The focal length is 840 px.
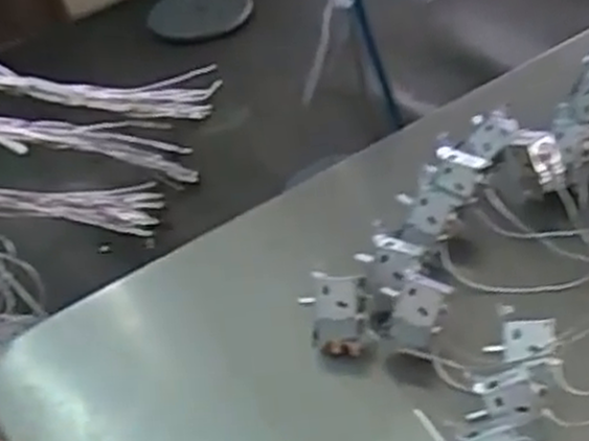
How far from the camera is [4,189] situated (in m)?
0.852

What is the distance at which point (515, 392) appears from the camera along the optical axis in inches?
19.48

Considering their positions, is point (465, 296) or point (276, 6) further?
point (276, 6)

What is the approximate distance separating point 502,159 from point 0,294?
528 mm

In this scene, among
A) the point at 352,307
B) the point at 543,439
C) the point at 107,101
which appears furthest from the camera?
the point at 107,101

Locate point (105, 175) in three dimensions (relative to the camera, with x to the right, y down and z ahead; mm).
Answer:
(-191, -46, 927)

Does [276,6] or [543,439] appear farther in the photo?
[276,6]

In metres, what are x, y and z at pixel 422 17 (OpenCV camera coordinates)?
(0.192, -0.299, 1.233)

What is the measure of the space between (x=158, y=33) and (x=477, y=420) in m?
0.890

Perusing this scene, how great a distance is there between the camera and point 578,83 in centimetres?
68.6

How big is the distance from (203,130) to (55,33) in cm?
25.7

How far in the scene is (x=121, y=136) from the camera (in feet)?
3.125

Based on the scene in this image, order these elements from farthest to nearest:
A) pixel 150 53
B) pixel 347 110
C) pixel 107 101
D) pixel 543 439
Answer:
pixel 150 53
pixel 347 110
pixel 107 101
pixel 543 439

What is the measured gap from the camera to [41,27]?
125.3 cm

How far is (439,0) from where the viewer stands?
49.01 inches

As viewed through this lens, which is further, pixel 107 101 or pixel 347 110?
pixel 347 110

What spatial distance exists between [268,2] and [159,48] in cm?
17.1

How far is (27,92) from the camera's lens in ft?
2.943

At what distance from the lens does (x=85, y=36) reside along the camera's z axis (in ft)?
4.117

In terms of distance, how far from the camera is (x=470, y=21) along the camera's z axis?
3.974 ft

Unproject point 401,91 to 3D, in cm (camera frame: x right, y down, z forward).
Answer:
(14.6, -17.2, 111.5)

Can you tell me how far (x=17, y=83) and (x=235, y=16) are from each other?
0.448 m
